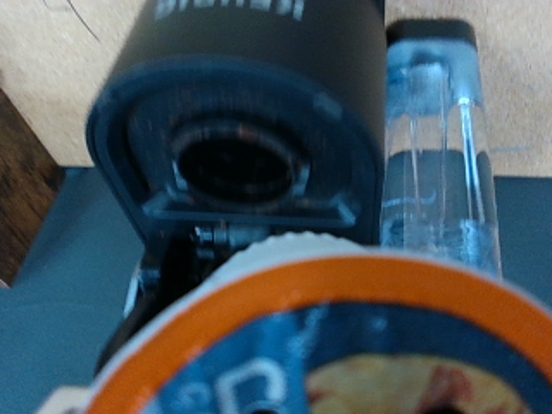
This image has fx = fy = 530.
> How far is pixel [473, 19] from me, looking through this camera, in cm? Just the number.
44.8
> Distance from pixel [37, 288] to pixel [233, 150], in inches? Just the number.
17.9
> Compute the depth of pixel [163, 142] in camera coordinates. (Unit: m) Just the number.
0.217
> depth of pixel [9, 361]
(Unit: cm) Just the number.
54.2
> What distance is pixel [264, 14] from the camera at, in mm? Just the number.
187
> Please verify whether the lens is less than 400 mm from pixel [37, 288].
No
